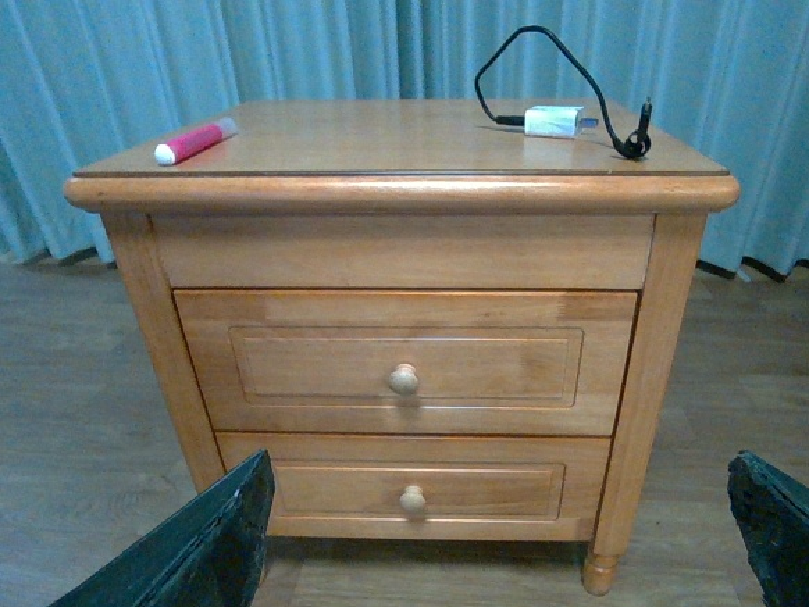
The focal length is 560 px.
Q1. Would the pink marker remain out ahead of the end effector after it moves 77 cm forward?
A1. No.

Q2. What forward advance puts the fingertips level with the drawer at (344,361)? Reply in plain English.
A2. 32.2 cm or so.

Q3. Please report the left/right offset of the pink marker from the gripper. Reply in plain English.
A3. 21.3 cm left.

Q4. gripper has to go left to reach the drawer at (344,361)?
A4. Yes.

